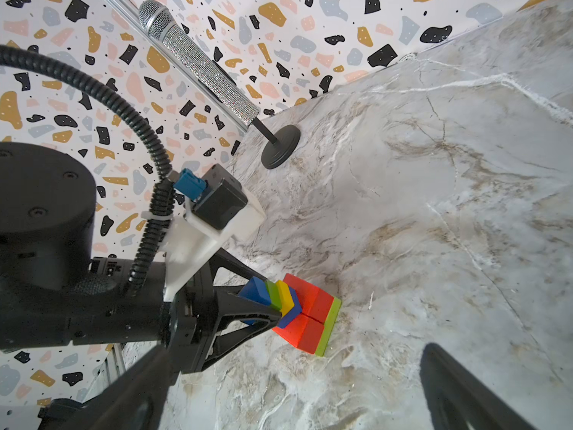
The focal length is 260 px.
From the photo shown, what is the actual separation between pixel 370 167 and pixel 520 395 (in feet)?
0.902

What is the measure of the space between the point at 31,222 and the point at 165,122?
0.756 metres

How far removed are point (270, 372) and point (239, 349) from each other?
7.4 cm

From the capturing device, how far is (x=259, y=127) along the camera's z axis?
0.571m

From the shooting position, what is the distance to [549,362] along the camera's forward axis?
16.5 centimetres

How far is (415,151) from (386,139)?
0.197 feet

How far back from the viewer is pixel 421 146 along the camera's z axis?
327 millimetres

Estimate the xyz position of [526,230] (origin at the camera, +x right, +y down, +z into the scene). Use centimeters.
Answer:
(20.1, 1.2, 20.7)

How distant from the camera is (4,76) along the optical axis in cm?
59.0

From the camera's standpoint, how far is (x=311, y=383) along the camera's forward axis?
0.275 meters

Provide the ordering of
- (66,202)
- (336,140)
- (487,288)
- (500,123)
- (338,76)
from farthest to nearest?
(338,76), (336,140), (500,123), (487,288), (66,202)

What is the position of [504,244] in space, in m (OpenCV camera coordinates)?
(0.187, 0.024, 0.213)

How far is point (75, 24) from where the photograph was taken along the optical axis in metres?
0.649

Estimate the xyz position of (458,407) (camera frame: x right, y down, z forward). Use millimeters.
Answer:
(50, 52, 73)

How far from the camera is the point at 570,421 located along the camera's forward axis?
0.149 metres

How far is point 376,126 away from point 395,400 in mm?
345

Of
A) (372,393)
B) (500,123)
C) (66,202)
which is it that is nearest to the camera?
(66,202)

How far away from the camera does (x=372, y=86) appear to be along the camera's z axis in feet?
1.570

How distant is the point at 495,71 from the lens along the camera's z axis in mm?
303

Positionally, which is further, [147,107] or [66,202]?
[147,107]

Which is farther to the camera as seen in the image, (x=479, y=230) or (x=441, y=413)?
(x=479, y=230)

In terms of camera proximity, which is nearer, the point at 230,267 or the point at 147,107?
the point at 230,267

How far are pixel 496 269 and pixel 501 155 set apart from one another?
114 millimetres
